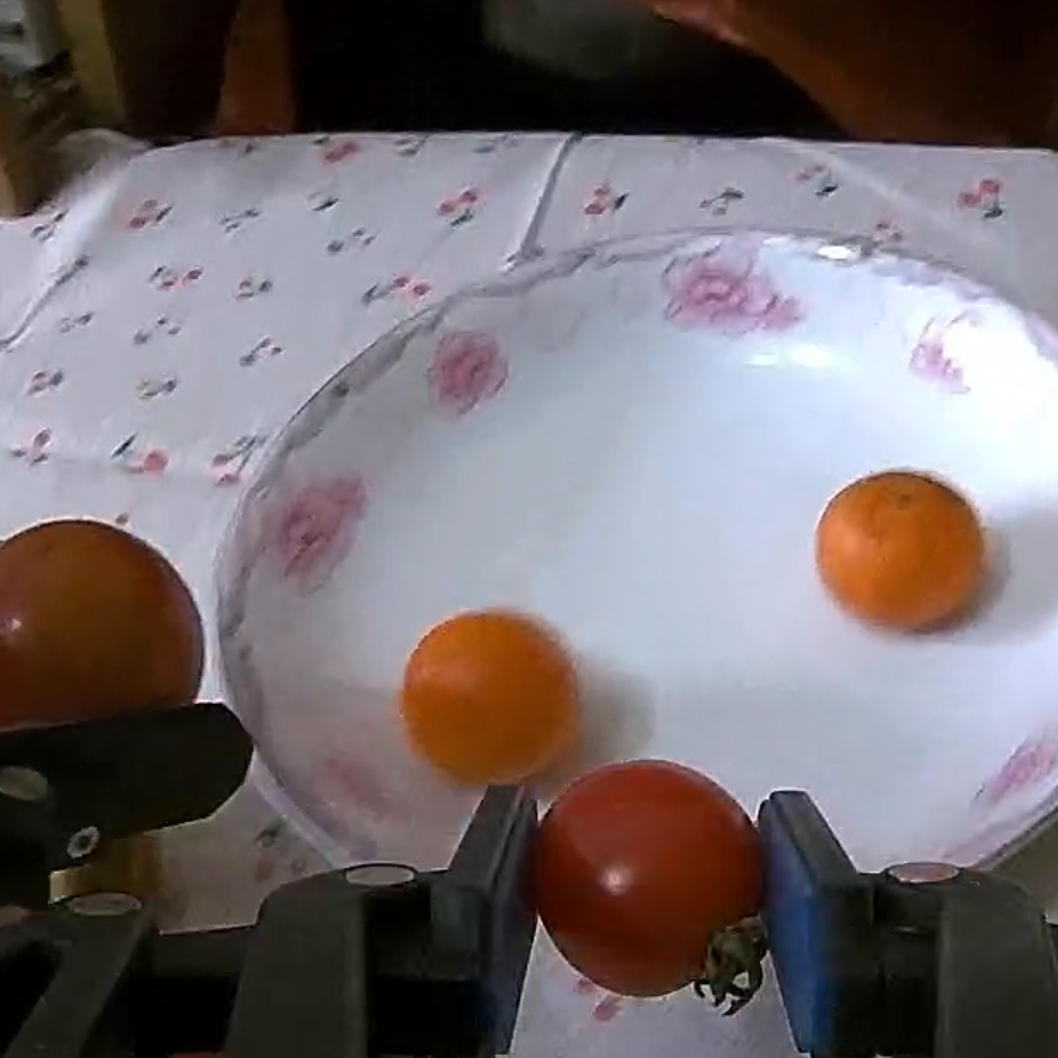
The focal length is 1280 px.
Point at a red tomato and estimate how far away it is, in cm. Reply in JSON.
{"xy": [646, 856], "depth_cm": 13.0}
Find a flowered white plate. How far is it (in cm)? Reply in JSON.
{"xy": [617, 439], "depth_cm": 28.8}
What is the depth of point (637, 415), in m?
0.292
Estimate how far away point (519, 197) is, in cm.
38.2
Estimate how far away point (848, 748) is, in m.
0.228
